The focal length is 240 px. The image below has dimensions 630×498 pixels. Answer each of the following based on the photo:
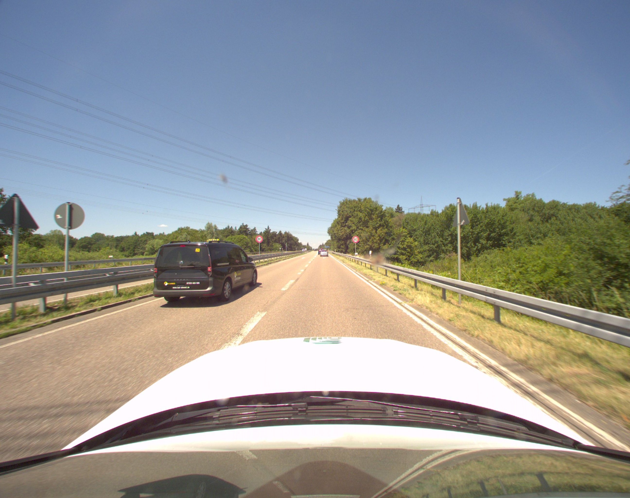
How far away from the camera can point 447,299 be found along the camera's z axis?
6.43 m

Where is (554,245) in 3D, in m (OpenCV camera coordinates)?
(7.31, -0.06, 7.34)

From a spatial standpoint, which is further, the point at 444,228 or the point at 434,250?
the point at 444,228

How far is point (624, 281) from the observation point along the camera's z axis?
198 inches

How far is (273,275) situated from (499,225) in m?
58.6

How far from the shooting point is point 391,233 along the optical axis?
148 ft

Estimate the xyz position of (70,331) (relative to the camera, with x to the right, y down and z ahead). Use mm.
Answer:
(-4853, 1609, 4600)

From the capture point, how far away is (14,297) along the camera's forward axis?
500 cm

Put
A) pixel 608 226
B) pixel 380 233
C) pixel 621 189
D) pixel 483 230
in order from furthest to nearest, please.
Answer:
pixel 483 230 > pixel 380 233 > pixel 621 189 > pixel 608 226

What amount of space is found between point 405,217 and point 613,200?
2337 inches

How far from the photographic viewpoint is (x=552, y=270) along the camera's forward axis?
221 inches

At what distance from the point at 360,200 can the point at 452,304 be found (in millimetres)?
55502

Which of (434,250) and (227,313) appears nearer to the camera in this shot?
(227,313)

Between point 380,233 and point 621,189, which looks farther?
point 380,233

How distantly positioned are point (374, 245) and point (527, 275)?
2896cm

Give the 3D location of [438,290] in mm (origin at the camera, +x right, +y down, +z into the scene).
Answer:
(4392, 1571, 8688)

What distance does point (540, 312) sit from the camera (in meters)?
3.51

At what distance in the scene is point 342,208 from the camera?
5442cm

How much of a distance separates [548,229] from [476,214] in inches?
855

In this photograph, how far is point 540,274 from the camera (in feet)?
19.6

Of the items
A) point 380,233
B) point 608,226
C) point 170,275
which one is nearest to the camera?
point 170,275

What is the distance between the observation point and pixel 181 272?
4900 mm

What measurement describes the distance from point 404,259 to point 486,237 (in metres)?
22.6
